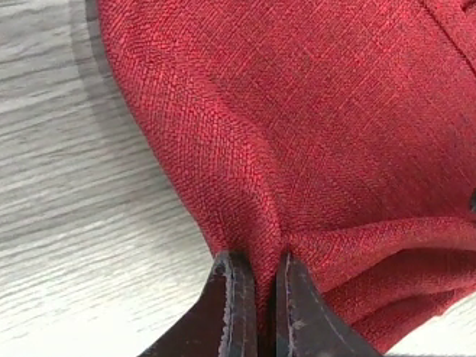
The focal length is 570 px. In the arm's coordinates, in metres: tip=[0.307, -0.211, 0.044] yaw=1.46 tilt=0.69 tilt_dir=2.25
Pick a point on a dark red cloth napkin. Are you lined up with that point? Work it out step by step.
Dark red cloth napkin: pixel (356, 35)
Where the gripper would land, going straight down: (216, 224)
Error right in the picture ~ 0.048 m
Error up in the picture ~ 0.054 m
Picture right, in the arm's axes = (cos(yaw), sin(yaw)) = (cos(1.46), sin(1.46)) = (0.111, 0.994)
Picture up, in the arm's axes = (-sin(yaw), cos(yaw)) = (-0.994, 0.111)
Move = error right * picture right + error up * picture up = 0.048 * (0.111, 0.994) + 0.054 * (-0.994, 0.111) = (-0.048, 0.054) m
New position = tip + move = (0.307, -0.211) + (-0.048, 0.054) = (0.259, -0.157) m
Length of the move = sqrt((-0.048)**2 + 0.054**2) = 0.072 m
Lined up (within 0.02 m)? 0.072 >= 0.02, so no
